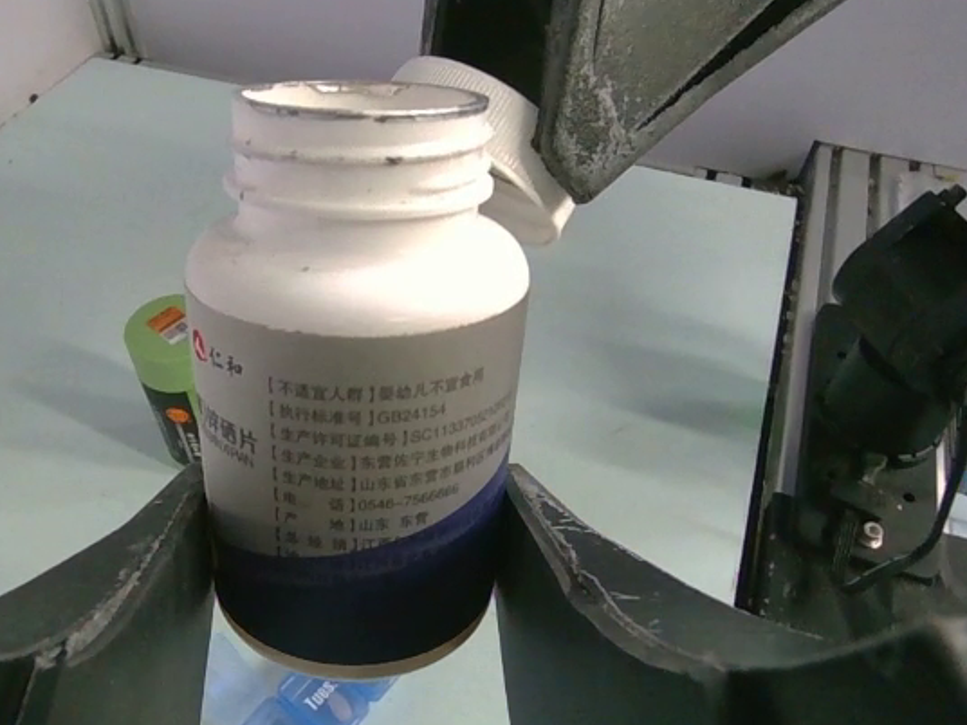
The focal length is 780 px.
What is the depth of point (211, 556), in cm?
12.9
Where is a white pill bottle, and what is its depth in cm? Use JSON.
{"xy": [354, 276], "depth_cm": 9.5}
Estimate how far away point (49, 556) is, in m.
0.440
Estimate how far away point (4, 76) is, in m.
0.768
